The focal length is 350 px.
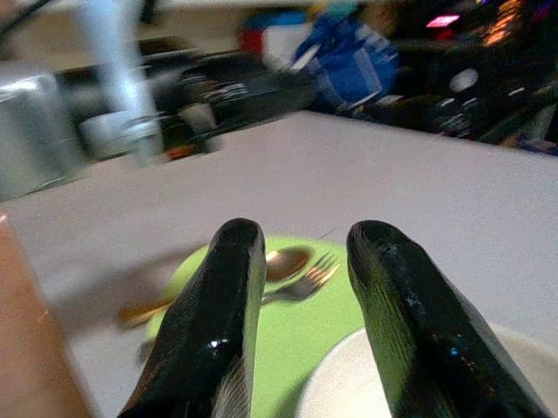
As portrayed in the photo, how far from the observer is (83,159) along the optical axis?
178mm

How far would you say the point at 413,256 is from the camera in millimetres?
75

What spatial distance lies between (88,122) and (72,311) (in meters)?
0.216

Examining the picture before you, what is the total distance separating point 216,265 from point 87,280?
13.33 inches

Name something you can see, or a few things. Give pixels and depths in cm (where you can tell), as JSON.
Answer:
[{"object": "fork", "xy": [306, 282], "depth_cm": 32.0}, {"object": "plate", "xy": [301, 340]}]

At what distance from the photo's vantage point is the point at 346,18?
1.048 m

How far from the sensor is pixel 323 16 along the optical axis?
3.290ft

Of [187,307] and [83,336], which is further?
[83,336]

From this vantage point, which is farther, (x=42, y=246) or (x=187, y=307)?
(x=42, y=246)

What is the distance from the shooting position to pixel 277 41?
102.1 cm

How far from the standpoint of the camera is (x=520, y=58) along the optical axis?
0.960 metres

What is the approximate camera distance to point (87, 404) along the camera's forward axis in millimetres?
235

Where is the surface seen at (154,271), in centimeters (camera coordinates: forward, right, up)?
(35.8, -12.6, -6.7)

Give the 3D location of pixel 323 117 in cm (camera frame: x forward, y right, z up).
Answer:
(87.6, 11.0, 21.8)

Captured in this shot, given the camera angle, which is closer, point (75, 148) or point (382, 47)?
point (75, 148)

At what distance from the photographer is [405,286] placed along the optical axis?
67 millimetres

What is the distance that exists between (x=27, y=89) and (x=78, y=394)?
7.98 inches

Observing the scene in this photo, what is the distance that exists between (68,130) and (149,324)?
181 mm
